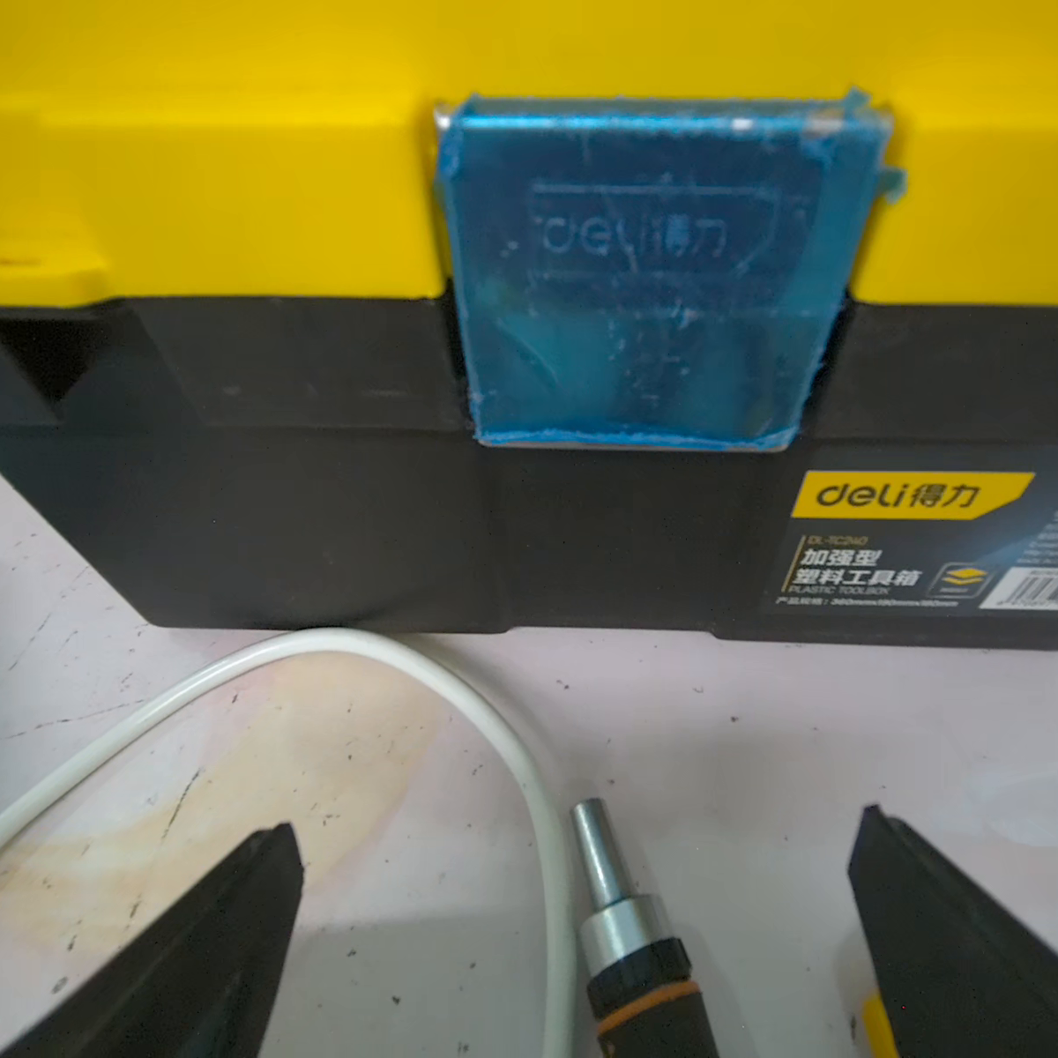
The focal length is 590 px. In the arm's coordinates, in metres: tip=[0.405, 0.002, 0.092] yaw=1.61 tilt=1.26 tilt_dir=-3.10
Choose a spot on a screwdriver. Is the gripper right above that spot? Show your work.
Screwdriver: pixel (644, 994)
Where the gripper would land: (570, 958)
Offset right in the picture: about 0.016 m
Offset up in the picture: about -0.008 m
Picture right, in the arm's axes = (cos(yaw), sin(yaw)) = (cos(1.61), sin(1.61)) = (-0.039, 0.999)
Picture up, in the arm's axes = (-sin(yaw), cos(yaw)) = (-0.999, -0.039)
Move = offset right * picture right + offset up * picture up = 0.016 * (-0.039, 0.999) + (-0.008) * (-0.999, -0.039) = (0.007, 0.016) m
New position = tip + move = (0.405, 0.002) + (0.007, 0.016) = (0.412, 0.018) m
Distance to move = sqrt(0.007^2 + 0.016^2) = 0.017 m
Lined up (within 0.02 m)? 0.017 < 0.02, so yes
